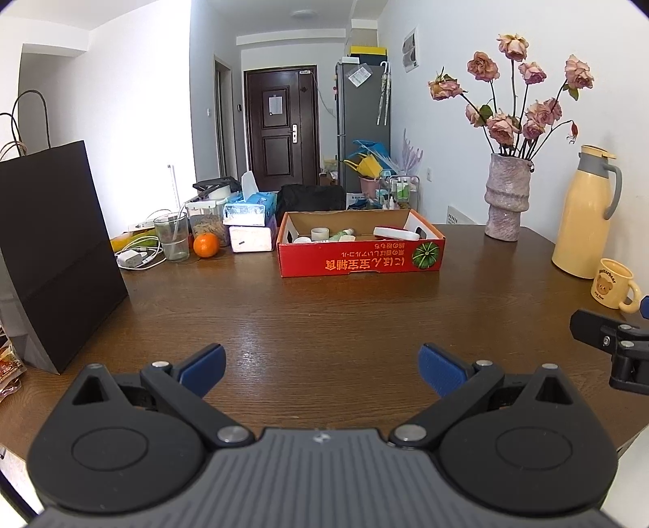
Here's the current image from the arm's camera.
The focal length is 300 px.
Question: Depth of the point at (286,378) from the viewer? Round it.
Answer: Roughly 35 cm

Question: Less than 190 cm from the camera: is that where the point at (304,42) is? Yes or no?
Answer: No

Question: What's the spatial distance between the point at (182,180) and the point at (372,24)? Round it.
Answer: Roughly 300 cm

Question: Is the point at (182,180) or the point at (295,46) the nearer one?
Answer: The point at (182,180)

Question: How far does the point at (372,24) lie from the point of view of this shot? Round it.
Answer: Roughly 285 cm

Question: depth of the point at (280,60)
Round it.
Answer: Roughly 395 cm

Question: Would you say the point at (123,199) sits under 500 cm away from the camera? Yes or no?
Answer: Yes

